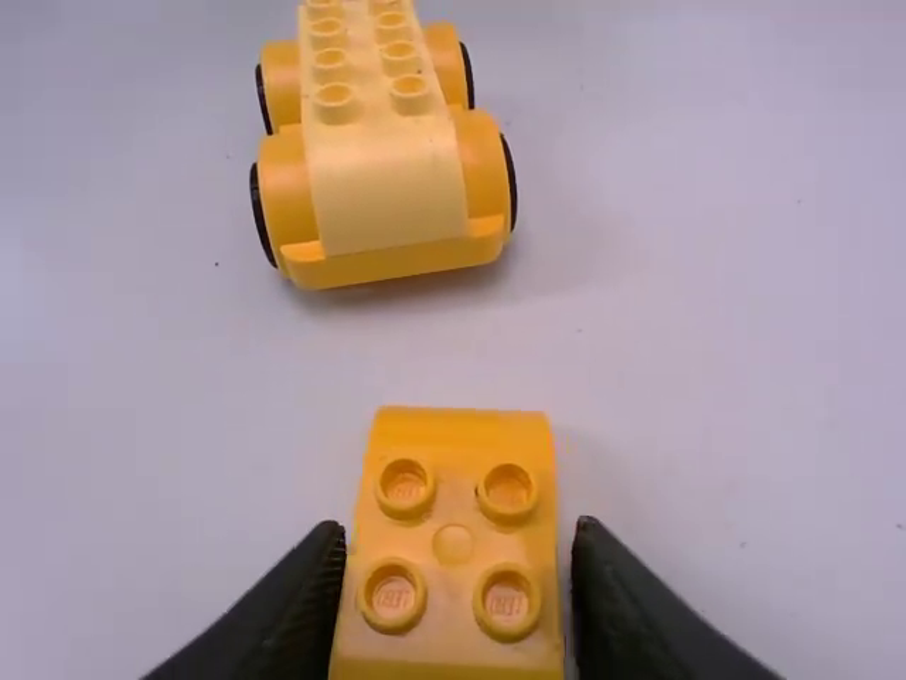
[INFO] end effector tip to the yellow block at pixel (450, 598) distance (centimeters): 1.6
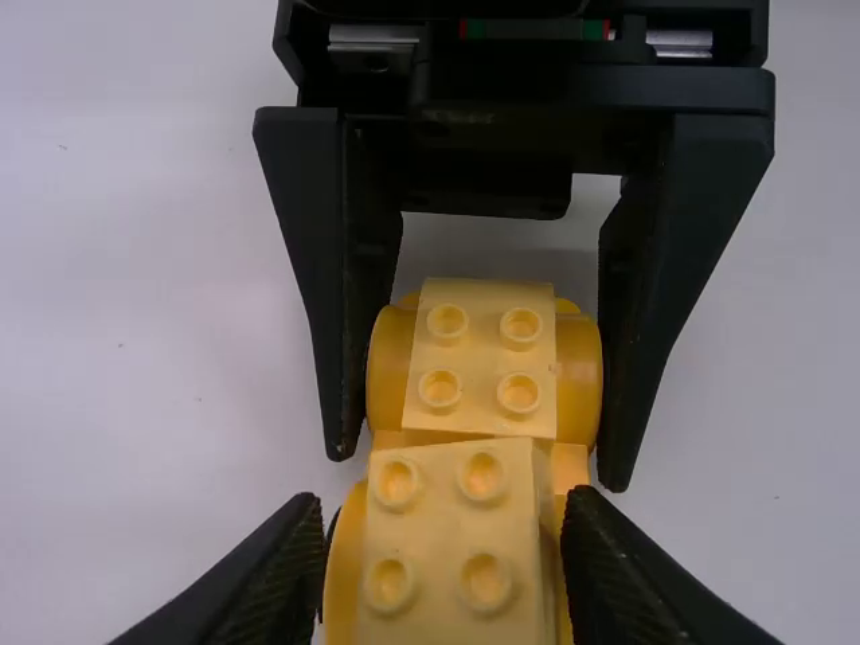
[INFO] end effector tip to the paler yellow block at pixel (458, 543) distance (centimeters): 0.7
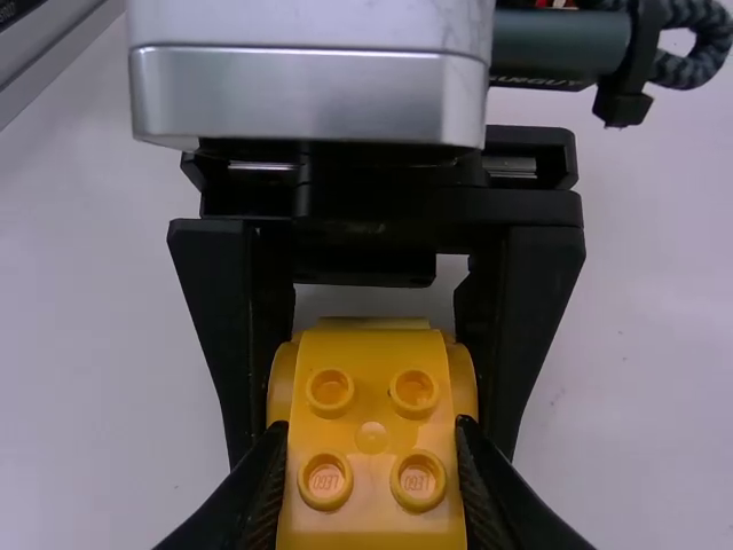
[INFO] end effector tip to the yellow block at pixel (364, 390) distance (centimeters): 1.3
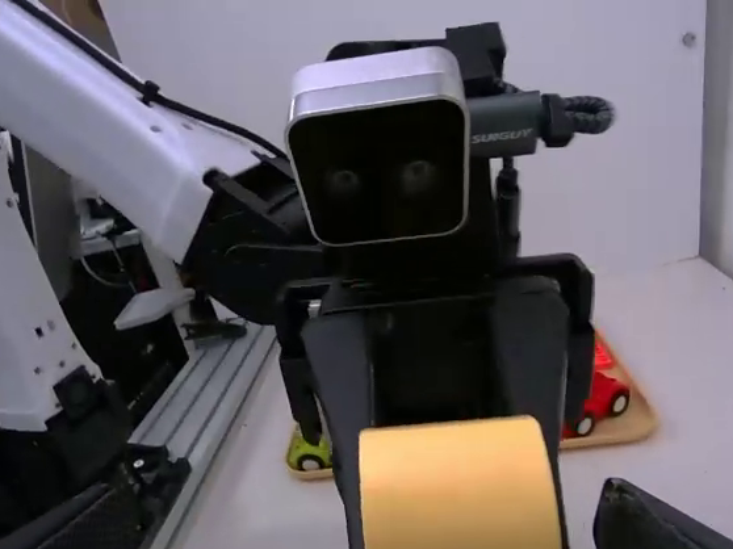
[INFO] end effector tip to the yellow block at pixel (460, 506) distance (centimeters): 2.3
